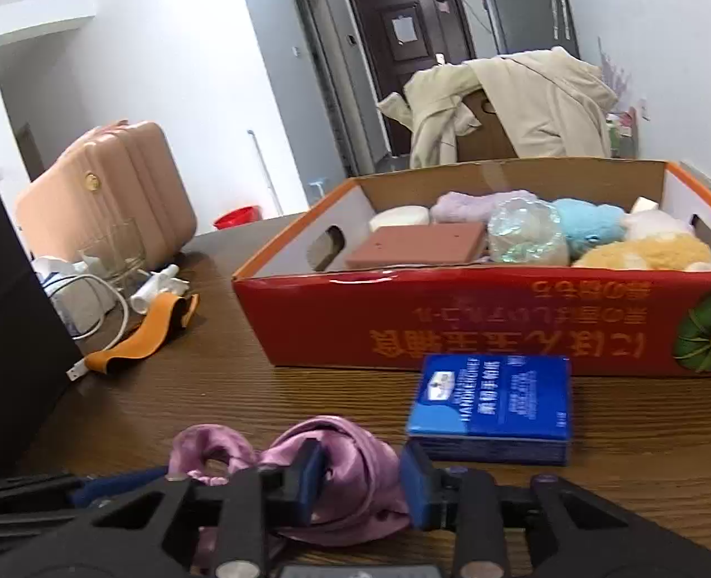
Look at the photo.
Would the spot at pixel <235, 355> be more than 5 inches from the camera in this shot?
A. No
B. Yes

B. Yes

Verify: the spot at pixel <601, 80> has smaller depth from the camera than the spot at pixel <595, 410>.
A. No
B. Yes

A. No

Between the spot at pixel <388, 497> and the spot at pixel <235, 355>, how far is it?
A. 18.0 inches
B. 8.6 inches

B. 8.6 inches

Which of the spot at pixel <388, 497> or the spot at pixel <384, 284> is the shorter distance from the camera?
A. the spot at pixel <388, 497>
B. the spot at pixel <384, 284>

A. the spot at pixel <388, 497>

